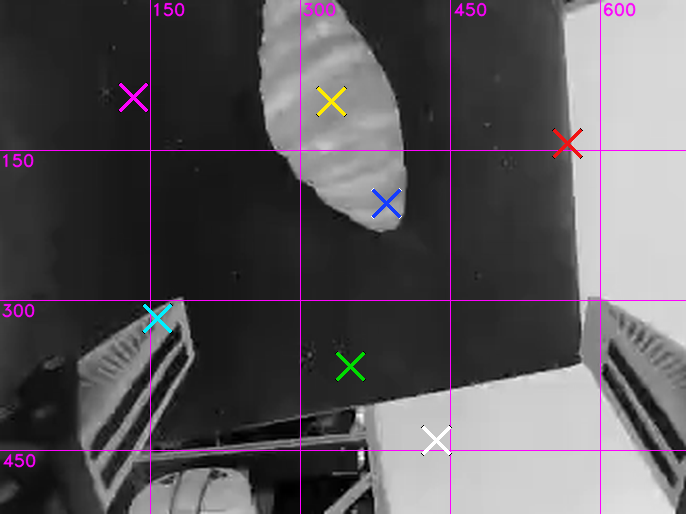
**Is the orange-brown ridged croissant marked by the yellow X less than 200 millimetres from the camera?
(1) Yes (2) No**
2

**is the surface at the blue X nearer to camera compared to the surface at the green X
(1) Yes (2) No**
1

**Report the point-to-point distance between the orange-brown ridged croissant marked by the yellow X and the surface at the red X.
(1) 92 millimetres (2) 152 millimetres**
2

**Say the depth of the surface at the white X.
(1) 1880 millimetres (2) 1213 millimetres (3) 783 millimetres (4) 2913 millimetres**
2

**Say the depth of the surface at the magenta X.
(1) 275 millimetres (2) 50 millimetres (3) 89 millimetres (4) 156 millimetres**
1

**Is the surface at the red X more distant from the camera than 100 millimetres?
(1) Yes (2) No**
1

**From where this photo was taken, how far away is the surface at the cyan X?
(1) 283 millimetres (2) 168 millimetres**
2

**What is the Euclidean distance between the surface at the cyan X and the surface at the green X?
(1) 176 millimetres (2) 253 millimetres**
1

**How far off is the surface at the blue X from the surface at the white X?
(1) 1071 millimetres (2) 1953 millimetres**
1

